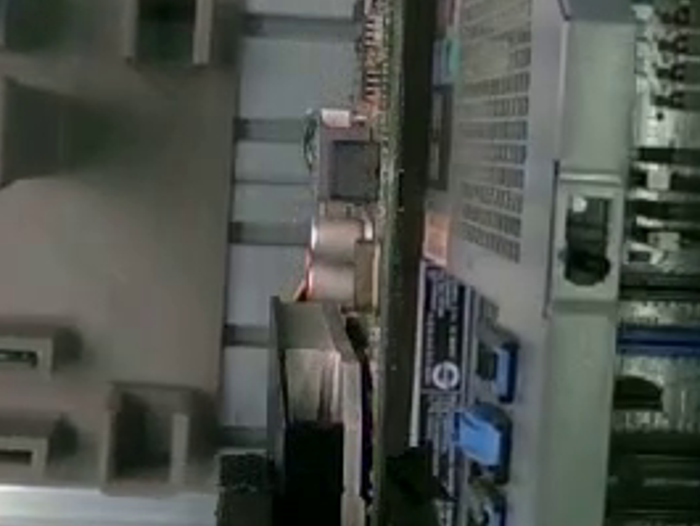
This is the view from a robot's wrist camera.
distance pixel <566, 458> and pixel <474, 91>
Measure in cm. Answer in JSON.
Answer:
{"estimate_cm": 12.3}
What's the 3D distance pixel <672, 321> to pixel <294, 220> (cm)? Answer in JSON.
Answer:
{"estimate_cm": 14.6}
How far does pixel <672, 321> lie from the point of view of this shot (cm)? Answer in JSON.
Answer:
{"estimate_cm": 40.0}
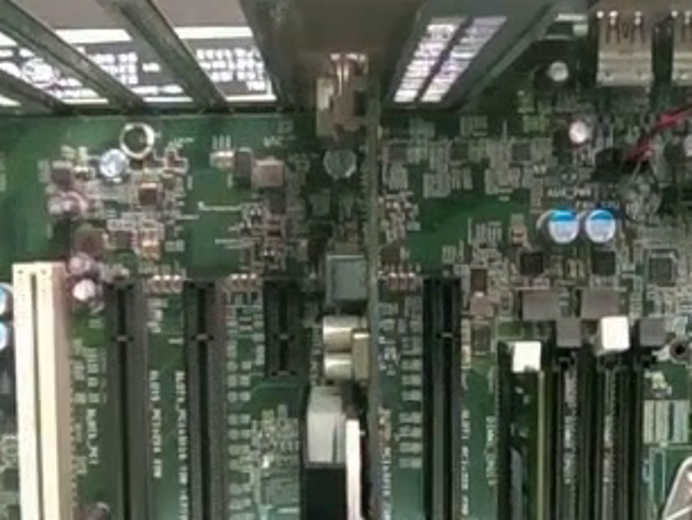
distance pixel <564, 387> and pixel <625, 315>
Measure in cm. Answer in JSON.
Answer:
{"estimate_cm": 2.5}
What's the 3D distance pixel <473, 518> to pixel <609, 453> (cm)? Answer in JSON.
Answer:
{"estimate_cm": 3.9}
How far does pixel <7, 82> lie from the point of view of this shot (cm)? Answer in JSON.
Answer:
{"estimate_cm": 19.1}
